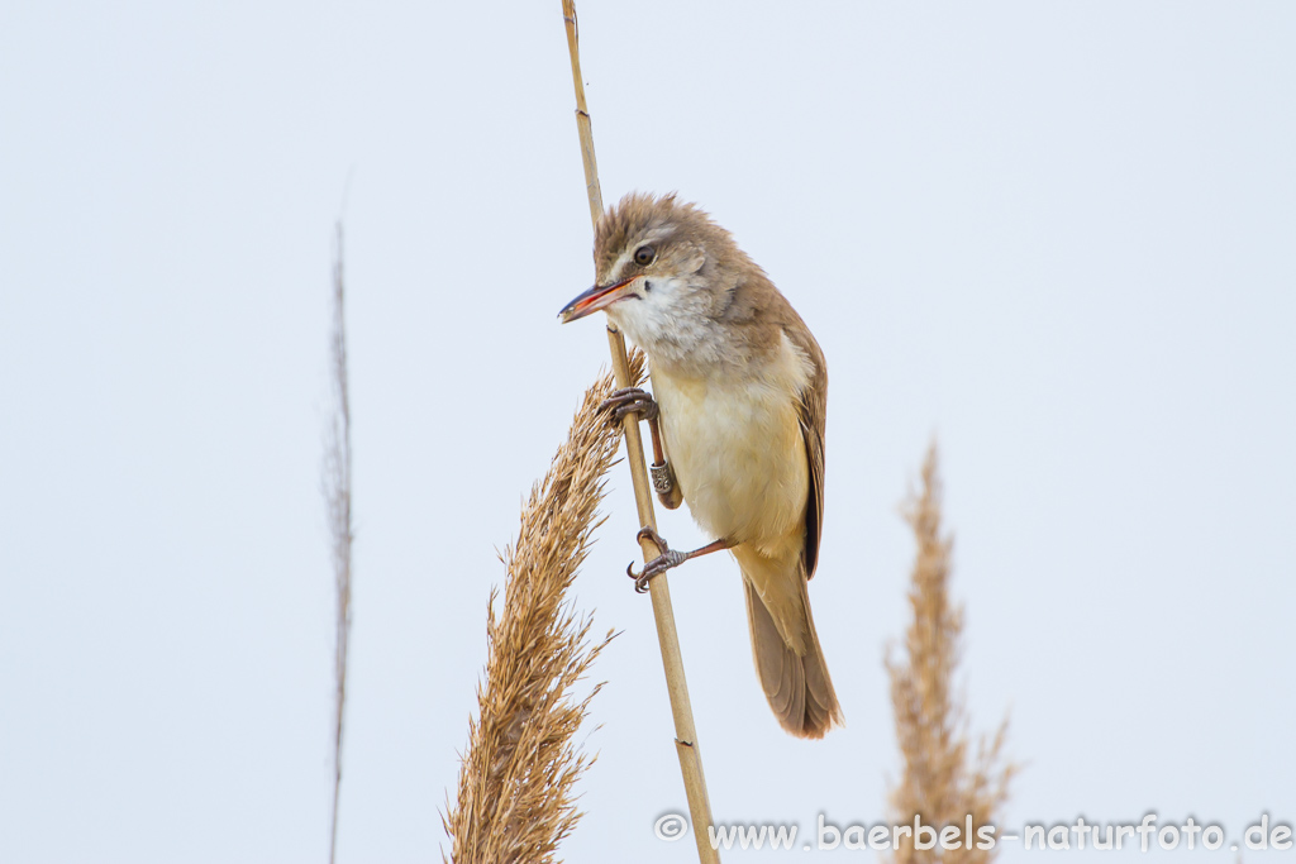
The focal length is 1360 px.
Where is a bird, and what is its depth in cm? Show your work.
Position in the image: (725, 425)
Edge pixels: (656, 196), (823, 733)
Apparent span = √((823 − 656)² + (733 − 196)²) = 562 px
Actual span ≈ 16.5 cm
Depth = focal length × actual span ÷ apparent span = 1360 × 16.5 ÷ 562 = 39.9 cm
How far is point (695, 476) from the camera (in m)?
0.40
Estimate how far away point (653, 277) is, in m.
0.39
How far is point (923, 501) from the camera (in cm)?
24.3
